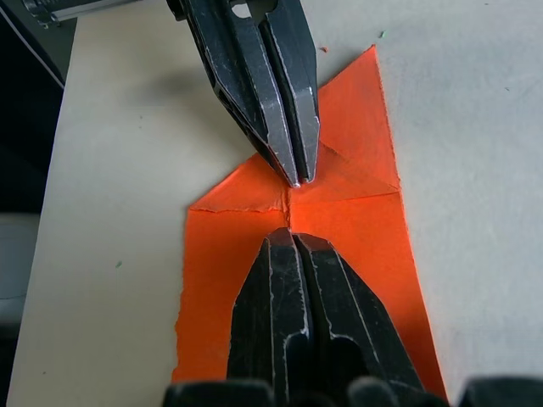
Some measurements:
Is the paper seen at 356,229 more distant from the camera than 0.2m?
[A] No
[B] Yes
A
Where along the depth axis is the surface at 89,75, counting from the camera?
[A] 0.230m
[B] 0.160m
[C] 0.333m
B
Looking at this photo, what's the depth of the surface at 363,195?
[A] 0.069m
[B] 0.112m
B
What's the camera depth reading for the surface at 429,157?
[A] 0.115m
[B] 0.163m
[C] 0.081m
A
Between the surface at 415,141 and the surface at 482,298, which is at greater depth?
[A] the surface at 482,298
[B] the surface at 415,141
B
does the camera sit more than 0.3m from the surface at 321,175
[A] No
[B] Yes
A
